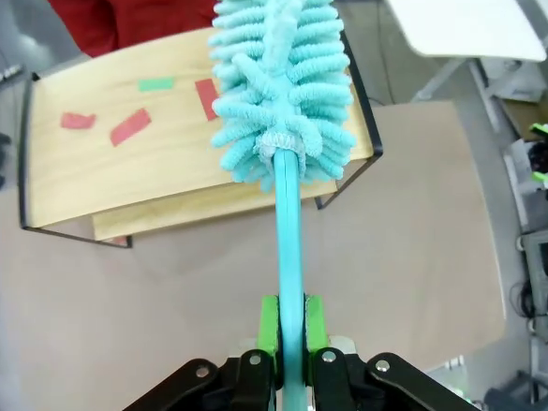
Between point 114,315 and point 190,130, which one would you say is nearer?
point 190,130

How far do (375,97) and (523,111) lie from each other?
104.9 centimetres

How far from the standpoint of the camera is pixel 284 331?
0.400 feet

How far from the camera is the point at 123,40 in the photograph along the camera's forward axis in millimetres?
595

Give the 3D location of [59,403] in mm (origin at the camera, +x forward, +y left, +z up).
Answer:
(577, 501, -452)

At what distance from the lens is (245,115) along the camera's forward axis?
124 millimetres

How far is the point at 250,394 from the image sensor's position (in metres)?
0.088

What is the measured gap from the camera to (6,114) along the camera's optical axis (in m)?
1.604

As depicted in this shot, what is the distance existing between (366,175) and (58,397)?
866 mm

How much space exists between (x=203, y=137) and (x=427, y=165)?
56.1 centimetres

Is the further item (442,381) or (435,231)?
(442,381)

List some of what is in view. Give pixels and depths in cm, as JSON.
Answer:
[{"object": "teal duster", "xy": [280, 72], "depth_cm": 12.7}]

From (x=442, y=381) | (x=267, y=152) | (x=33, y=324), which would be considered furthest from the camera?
(x=442, y=381)

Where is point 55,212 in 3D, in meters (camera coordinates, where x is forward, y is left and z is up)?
(0.325, 0.243, -0.005)

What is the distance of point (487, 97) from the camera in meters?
1.719

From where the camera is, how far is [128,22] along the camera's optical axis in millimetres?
532

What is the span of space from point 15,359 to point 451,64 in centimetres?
157.9

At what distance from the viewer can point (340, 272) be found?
0.665 meters
